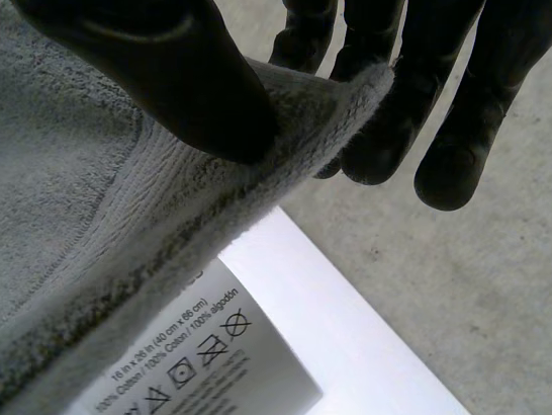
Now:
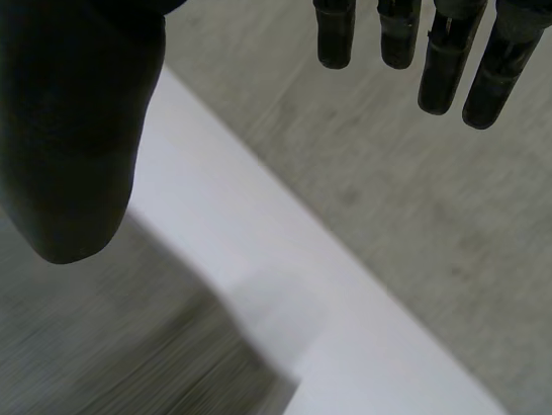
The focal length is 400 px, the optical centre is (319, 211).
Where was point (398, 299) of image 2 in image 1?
[418, 354]
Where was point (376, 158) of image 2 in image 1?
[398, 219]
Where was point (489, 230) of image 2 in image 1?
[505, 290]
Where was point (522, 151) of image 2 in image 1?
[533, 216]
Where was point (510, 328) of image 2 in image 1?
[529, 388]
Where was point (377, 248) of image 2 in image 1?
[398, 304]
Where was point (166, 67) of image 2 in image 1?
hidden
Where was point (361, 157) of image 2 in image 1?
[384, 218]
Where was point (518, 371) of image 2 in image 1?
out of view
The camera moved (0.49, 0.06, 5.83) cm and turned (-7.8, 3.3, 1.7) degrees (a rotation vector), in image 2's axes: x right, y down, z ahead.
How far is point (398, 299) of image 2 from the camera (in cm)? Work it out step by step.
Same point in image 1: (418, 354)
Lens distortion: small
Corrected for the turn = (418, 354) rotated by (7.8, -3.3, -1.7) degrees = (394, 291)
Disparity in y = 291 - 299 = -8 px, too small to triangulate
Estimated depth: about 65.9 cm
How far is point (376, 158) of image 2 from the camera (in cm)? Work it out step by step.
Same point in image 1: (398, 219)
Lens distortion: small
Corrected for the turn = (398, 219) rotated by (7.8, -3.3, -1.7) degrees = (374, 163)
Disparity in y = 163 - 158 = 5 px, too small to triangulate
Estimated depth: about 63.0 cm
